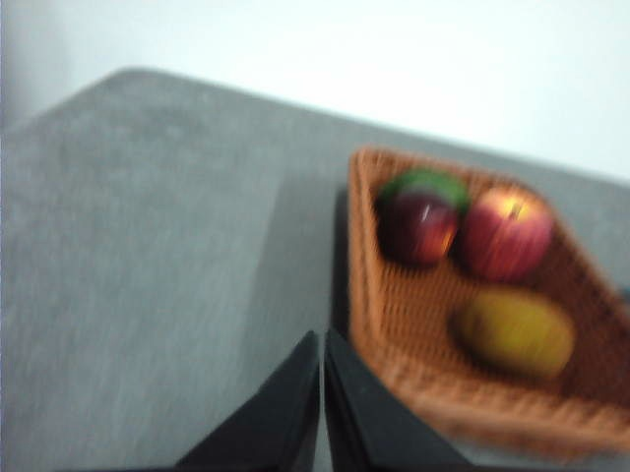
(1) In a horizontally flipped copy of this photo, which side would the dark purple-red fruit located at [418, 229] be on compared with the golden fruit, right or left?
Solution: right
(2) Printing this photo line by line beginning at the top, would the golden fruit start printing earlier than the dark purple-red fruit located at [418, 229]?
Solution: no
(3) After rotating the image 180 degrees, would the dark purple-red fruit located at [418, 229] be shown lower than the golden fruit?
Solution: yes
(4) As a diptych made by cutting this image in two, which panel omits the red apple, left or right?
Solution: left
